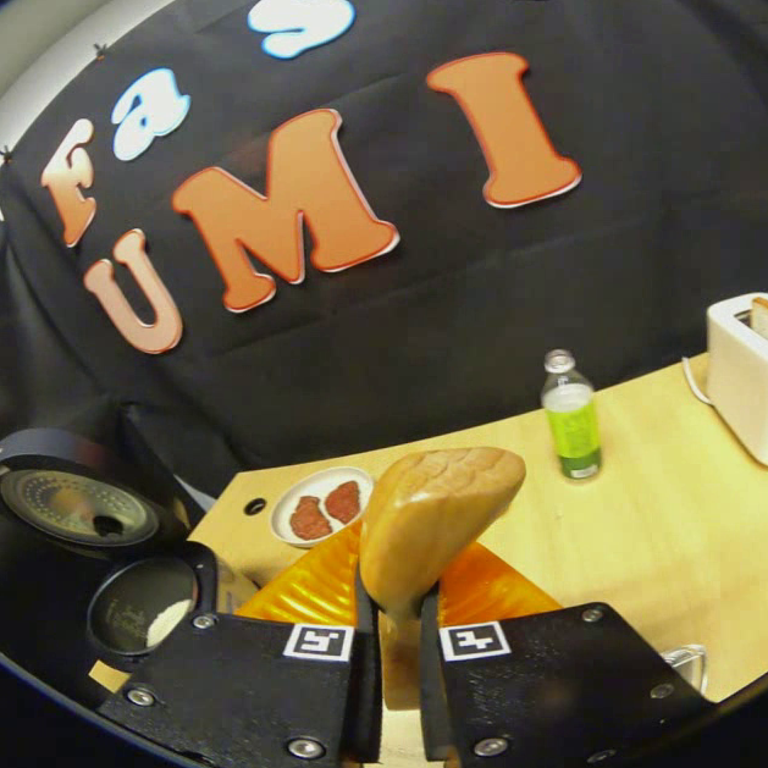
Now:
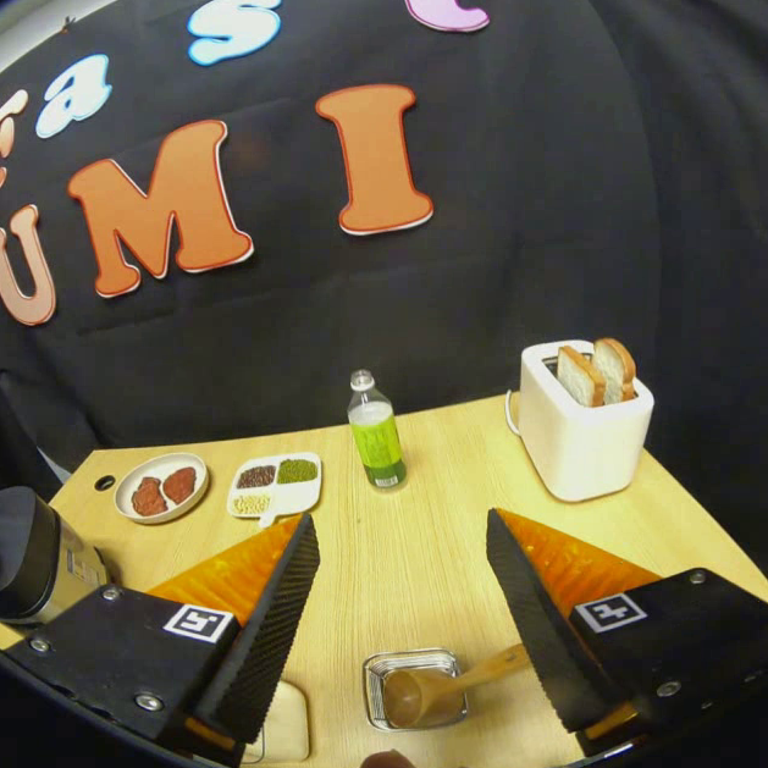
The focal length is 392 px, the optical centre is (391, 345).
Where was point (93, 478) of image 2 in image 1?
[241, 502]
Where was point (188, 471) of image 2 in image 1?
[351, 486]
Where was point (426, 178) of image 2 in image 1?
[564, 142]
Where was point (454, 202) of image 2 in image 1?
[596, 164]
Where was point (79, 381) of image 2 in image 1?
[216, 401]
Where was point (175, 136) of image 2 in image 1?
[282, 131]
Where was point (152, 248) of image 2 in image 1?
[282, 252]
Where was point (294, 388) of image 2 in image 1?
[461, 382]
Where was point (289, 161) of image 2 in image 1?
[417, 141]
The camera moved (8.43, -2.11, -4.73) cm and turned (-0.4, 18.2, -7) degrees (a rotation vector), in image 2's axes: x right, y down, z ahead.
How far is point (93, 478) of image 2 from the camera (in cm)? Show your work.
In image 1: (241, 502)
Lens distortion: too large to triangulate
Estimated depth ≈ 65.0 cm
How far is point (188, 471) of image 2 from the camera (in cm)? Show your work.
In image 1: (351, 486)
Lens distortion: too large to triangulate
Estimated depth ≈ 62.3 cm
